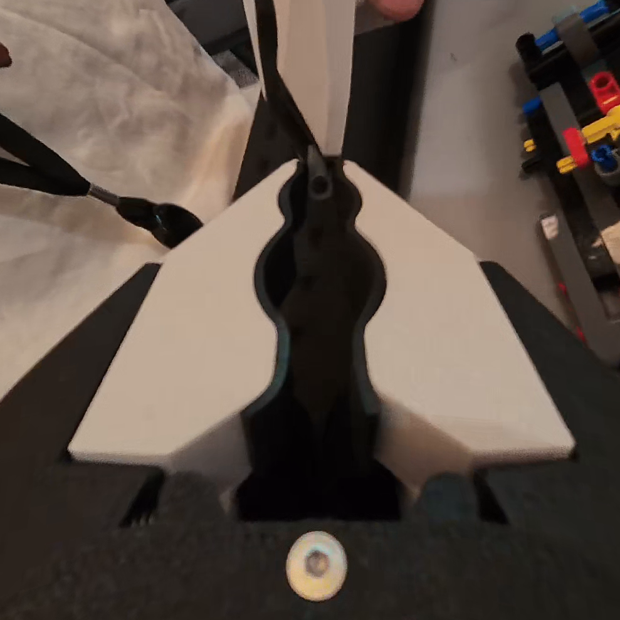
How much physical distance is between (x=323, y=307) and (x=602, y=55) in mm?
141

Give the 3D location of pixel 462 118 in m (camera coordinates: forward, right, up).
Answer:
(0.209, 0.068, 0.086)

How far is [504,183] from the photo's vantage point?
0.624ft

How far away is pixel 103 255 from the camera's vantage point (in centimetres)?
28.4

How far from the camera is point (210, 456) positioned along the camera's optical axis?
0.234 ft

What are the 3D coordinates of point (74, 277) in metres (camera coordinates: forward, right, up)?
(0.273, -0.124, 0.021)

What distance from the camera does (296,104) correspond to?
13.1cm

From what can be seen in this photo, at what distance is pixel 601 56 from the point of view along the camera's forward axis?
16.4cm

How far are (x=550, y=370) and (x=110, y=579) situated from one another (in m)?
0.06

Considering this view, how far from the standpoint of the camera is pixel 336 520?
0.20 metres

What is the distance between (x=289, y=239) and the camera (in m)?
0.10

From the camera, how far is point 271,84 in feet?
0.46

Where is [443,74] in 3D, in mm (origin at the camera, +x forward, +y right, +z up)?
(220, 63, 113)

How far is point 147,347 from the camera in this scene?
0.08 metres

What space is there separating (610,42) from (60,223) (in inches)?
10.43
